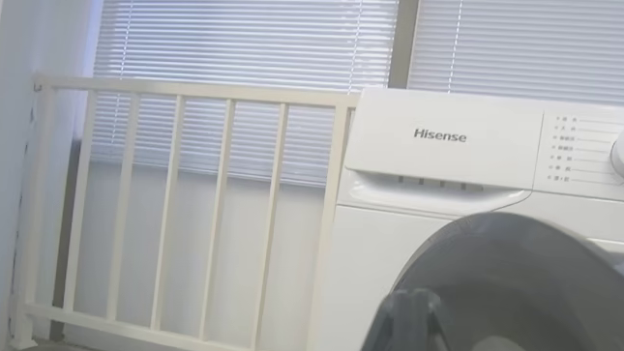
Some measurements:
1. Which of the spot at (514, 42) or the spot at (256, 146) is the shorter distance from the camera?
The spot at (514, 42).
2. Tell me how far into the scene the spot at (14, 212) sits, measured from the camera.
1.54 m.
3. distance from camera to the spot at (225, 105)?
1.48 m.
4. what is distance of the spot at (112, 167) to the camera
1.61 m.
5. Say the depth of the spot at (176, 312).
1.52 m.
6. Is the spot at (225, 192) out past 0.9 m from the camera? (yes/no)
Yes.
